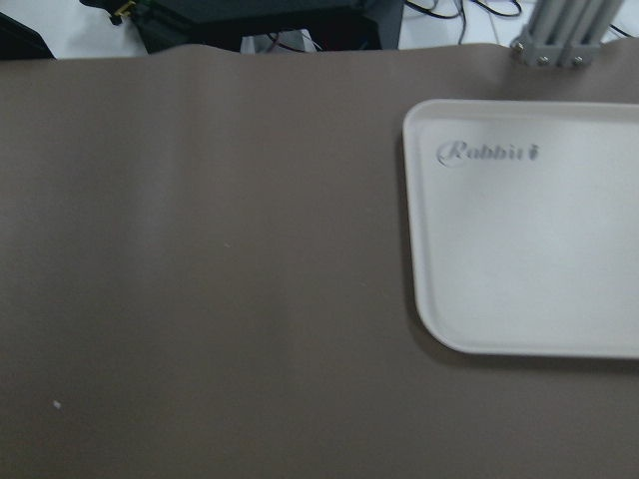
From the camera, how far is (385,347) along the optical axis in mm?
322

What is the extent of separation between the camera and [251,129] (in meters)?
0.414

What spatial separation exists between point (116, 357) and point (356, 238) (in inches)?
7.64

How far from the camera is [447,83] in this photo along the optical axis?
0.436 metres

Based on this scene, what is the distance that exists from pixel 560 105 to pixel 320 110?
0.213m

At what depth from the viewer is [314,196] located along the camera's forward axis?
1.251ft

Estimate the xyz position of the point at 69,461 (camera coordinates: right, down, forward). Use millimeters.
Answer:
(-159, 139, 293)

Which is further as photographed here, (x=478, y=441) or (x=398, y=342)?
(x=398, y=342)

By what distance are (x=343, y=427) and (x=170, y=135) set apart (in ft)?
0.933

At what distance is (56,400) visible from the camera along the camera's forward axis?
0.310 metres

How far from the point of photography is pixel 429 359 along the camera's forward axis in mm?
318

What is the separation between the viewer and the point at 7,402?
310 mm

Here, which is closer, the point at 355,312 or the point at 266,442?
the point at 266,442

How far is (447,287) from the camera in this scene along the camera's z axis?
0.341 metres

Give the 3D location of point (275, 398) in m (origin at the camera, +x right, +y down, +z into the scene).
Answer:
(-0.030, 0.104, 0.309)

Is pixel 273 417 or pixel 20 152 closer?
pixel 273 417

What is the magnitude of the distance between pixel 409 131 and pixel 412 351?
0.641 ft

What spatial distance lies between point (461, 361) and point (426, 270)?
0.228 ft

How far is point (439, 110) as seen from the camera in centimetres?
41.9

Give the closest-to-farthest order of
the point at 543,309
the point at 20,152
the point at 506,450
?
the point at 506,450 < the point at 543,309 < the point at 20,152

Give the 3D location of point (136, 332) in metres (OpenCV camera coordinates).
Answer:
(-0.131, 0.065, 0.331)

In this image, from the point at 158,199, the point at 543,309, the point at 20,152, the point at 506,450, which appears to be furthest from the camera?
the point at 20,152

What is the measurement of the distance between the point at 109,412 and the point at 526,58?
460mm
